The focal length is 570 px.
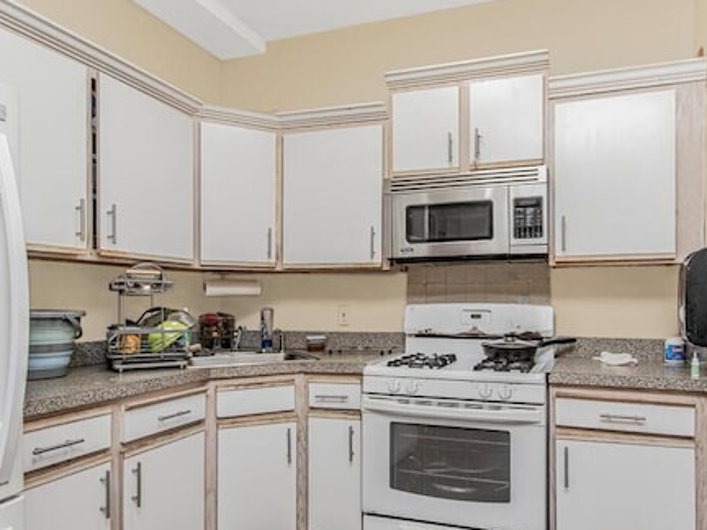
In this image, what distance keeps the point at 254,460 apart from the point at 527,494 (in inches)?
47.8

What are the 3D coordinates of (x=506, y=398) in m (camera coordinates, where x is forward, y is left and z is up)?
(2.23, -0.62, -0.54)

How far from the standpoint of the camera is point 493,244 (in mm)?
2646

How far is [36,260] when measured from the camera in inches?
98.8

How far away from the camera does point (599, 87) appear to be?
2.55 metres

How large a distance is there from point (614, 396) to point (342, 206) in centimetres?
162

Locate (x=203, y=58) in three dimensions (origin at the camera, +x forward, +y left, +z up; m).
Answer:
(3.74, 0.91, 1.26)

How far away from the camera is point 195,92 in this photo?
3.64 metres

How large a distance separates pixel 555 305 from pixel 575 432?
839 mm

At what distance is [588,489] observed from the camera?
7.06ft

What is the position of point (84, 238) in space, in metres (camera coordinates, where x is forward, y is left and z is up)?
(2.36, 1.05, 0.10)

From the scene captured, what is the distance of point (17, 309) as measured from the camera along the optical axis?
1452 mm

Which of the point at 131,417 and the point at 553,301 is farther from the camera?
the point at 553,301

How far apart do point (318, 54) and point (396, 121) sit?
1.00 m

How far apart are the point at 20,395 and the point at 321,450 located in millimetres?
1451

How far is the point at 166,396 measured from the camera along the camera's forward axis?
2294 millimetres

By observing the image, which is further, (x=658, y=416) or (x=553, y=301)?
(x=553, y=301)

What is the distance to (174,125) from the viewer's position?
9.49 feet

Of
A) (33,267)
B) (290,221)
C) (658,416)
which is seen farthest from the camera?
(290,221)

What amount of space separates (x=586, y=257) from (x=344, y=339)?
145 centimetres

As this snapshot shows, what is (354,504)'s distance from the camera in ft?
8.39

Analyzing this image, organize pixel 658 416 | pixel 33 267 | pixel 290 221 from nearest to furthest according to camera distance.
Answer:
1. pixel 658 416
2. pixel 33 267
3. pixel 290 221

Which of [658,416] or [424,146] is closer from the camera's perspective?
[658,416]
